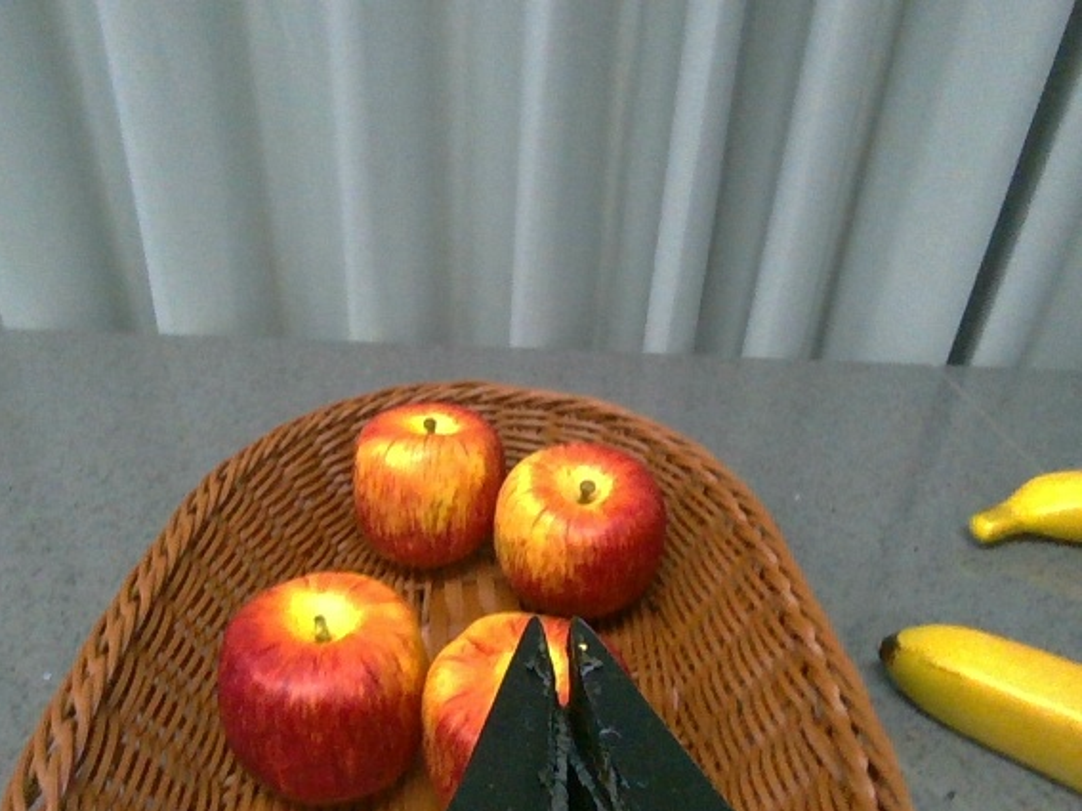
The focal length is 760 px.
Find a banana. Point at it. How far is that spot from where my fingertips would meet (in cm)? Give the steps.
Where the fingertips would meet: pixel (538, 629), depth ≈ 10.2 cm
Banana: pixel (1002, 691), depth ≈ 27.6 cm
Ahead = object depth - fingertip depth = 27.6 - 10.2 = 17.4 cm
Right of the fingertips ≈ 18.5 cm
Down from the fingertips ≈ 6.0 cm
Straight-line distance = √(ahead² + right² + down²) = √(17.4² + 18.5² + 6.0²) = 26.1 cm
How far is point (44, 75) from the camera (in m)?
0.567
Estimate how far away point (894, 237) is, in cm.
57.6
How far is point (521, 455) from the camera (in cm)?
39.0
